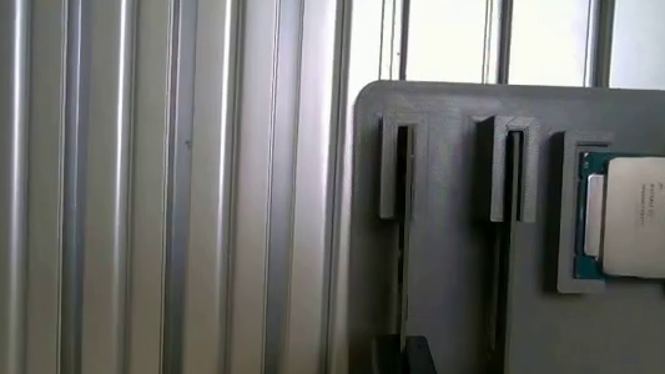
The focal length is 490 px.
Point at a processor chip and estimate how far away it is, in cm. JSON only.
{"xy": [658, 197], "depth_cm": 16.9}
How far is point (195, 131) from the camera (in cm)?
18.8
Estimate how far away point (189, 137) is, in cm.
18.9
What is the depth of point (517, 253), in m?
0.184
